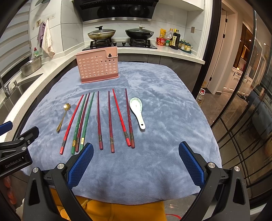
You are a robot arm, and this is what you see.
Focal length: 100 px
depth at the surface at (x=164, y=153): 229 mm.
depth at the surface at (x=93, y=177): 181 mm.
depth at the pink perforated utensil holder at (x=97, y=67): 410 mm.
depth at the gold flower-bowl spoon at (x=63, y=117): 288 mm.
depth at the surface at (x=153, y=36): 1163 mm.
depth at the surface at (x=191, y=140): 254 mm.
